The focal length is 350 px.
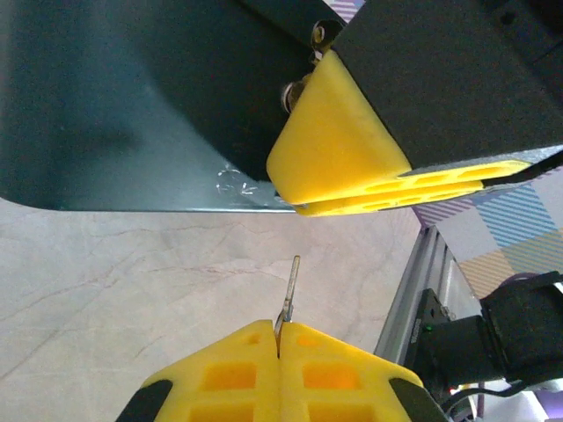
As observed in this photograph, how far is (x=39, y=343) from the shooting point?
134mm

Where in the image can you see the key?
(289, 285)

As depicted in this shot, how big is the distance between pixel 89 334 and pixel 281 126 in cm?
12.2

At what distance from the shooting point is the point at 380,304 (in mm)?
354

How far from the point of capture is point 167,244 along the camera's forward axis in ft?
0.649

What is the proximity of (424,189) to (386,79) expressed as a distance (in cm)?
4.7

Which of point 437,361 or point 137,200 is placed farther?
point 437,361

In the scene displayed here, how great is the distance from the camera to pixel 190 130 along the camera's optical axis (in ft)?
0.278

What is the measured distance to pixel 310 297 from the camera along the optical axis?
274 mm

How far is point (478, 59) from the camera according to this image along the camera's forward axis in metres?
0.072

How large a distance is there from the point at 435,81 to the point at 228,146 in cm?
5.3

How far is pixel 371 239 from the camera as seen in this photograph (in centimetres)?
40.8

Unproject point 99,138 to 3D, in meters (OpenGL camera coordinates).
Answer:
(-0.036, 0.015, -0.070)

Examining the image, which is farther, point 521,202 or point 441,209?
point 441,209

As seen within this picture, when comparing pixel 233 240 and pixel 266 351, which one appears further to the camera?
pixel 233 240

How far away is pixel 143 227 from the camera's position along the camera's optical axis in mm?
191

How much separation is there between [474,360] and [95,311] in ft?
1.106

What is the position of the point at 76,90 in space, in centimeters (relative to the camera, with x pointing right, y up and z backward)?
(-3.8, 2.3, -6.5)
